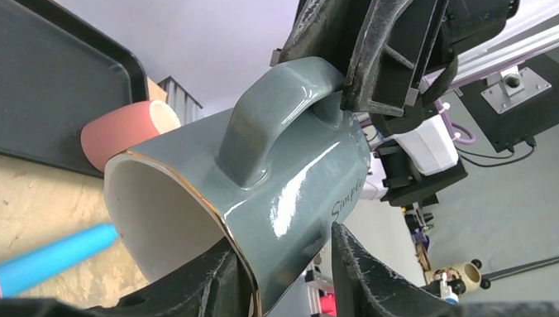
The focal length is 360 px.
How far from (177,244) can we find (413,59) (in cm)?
13.4

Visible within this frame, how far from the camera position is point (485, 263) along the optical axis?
2367 mm

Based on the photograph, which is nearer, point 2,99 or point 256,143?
point 256,143

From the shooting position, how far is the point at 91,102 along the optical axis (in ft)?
1.710

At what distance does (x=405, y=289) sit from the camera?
0.250 ft

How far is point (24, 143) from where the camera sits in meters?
0.412

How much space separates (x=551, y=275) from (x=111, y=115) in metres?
2.731

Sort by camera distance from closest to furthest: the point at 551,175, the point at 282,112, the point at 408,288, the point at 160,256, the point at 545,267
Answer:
1. the point at 408,288
2. the point at 282,112
3. the point at 160,256
4. the point at 545,267
5. the point at 551,175

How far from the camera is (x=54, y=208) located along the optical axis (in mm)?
415

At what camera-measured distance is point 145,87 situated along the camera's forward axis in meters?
0.605

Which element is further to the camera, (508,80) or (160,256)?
(508,80)

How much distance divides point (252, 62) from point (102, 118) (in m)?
0.317

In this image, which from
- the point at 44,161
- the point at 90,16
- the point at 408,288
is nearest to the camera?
the point at 408,288

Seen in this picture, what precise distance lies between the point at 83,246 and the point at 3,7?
0.996ft

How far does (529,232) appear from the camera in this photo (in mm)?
2301

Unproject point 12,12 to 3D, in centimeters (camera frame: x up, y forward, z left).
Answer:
(17.7, 46.6, 32.2)

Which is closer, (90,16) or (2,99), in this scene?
(2,99)

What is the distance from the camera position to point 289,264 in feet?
0.396

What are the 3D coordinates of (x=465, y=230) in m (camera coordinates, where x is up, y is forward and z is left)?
(-0.540, 2.524, -1.401)

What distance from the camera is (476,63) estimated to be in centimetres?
72.9

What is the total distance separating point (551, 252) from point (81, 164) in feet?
9.083

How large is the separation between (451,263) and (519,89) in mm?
2118

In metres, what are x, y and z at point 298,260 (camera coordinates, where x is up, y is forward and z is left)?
(-0.036, 0.125, -0.007)
